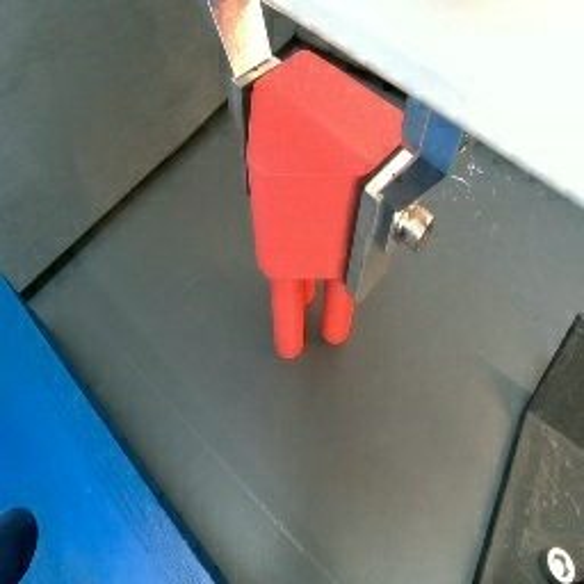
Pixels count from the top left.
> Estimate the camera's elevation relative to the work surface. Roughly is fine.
It's 174 mm up.
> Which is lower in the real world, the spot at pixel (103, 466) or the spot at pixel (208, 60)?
The spot at pixel (208, 60) is lower.
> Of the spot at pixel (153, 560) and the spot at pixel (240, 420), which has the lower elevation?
It's the spot at pixel (240, 420).
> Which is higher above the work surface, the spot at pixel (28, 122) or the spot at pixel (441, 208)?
It's the spot at pixel (28, 122).
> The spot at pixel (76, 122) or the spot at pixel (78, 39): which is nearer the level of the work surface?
The spot at pixel (76, 122) is lower.
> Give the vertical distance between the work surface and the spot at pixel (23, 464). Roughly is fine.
Its height is 50 mm.
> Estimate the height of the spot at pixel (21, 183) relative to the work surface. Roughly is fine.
It's 35 mm up.
